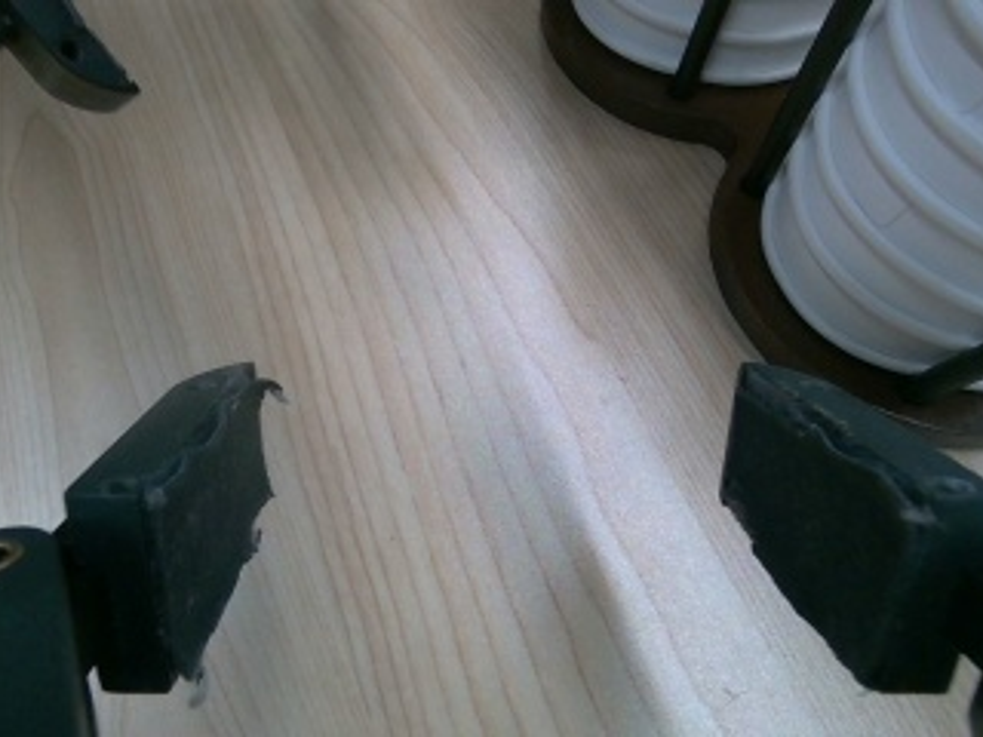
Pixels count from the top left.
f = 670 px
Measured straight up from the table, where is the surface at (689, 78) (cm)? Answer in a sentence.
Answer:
Its height is 1.9 cm.
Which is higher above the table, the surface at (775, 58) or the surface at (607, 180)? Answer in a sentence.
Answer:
It's the surface at (775, 58).
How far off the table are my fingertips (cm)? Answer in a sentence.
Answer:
I'd estimate 5.4 cm.
